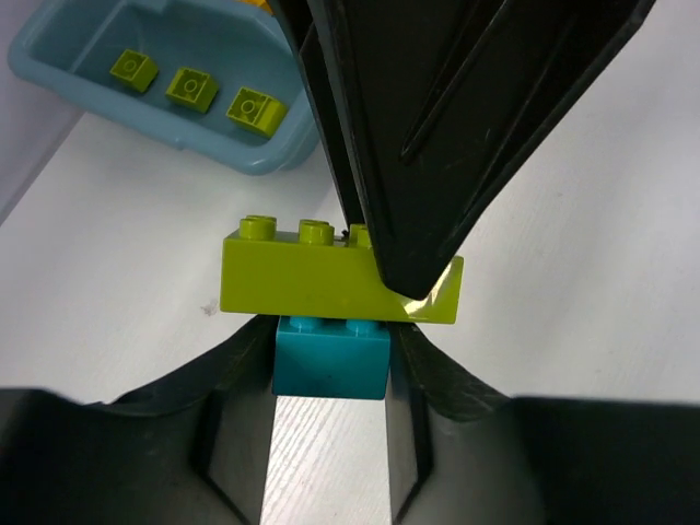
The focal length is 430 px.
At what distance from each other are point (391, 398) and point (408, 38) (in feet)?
0.275

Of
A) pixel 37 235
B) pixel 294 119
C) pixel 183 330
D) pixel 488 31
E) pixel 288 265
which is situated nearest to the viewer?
pixel 488 31

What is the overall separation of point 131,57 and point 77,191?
0.150 m

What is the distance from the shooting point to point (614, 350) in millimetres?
304

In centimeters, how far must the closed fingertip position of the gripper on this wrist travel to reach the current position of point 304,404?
20.2

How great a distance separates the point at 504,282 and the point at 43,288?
0.418m

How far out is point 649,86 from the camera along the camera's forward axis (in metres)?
0.358

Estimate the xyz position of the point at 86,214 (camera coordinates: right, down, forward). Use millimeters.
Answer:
(-256, -54, 419)

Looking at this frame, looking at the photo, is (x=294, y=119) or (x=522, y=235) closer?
(x=294, y=119)

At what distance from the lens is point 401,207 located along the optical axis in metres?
0.099

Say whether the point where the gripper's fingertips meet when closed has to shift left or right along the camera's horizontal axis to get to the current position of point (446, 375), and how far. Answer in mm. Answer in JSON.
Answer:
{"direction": "right", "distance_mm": 26}

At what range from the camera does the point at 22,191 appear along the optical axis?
44.8cm

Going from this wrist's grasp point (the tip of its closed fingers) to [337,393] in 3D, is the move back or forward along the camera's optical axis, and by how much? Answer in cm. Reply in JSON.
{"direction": "back", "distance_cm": 2.9}

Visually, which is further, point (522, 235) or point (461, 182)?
point (522, 235)

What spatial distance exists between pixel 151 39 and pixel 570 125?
422mm

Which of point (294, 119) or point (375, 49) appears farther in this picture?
point (294, 119)

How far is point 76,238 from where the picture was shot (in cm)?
41.3

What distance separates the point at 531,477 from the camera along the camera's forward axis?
0.035 metres

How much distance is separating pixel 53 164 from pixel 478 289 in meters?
0.446

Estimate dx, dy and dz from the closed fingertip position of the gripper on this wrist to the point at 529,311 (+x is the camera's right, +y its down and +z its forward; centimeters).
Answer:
(14.5, 1.5, 17.2)

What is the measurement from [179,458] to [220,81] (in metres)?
0.440

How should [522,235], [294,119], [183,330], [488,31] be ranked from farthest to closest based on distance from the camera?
[183,330], [522,235], [294,119], [488,31]

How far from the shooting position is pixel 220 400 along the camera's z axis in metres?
0.079

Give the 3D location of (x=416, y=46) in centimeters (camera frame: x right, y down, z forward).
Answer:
(1.4, -4.4, 8.5)

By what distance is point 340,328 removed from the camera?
0.391 feet

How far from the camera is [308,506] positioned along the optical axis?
12.12 inches

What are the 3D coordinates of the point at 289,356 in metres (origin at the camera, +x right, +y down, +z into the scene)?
(-0.015, 0.024, 0.116)
